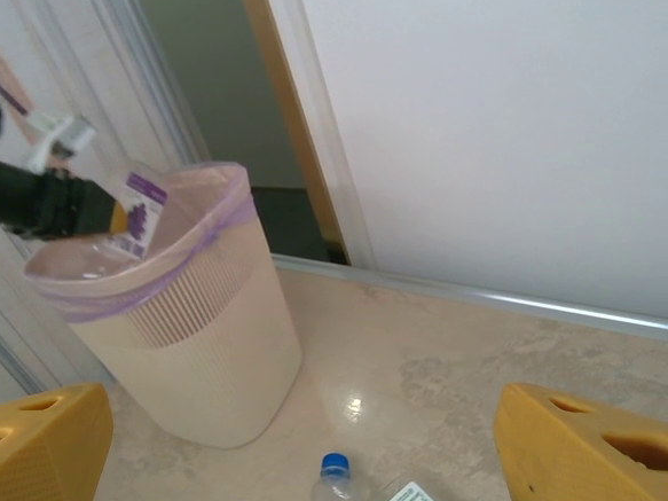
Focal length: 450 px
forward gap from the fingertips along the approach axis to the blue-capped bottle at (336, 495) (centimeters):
21.6
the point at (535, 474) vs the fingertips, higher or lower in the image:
lower
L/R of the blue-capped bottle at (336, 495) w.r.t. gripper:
right
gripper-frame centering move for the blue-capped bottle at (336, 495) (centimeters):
right by 3.4, down by 35.4
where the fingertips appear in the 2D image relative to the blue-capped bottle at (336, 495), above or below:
above
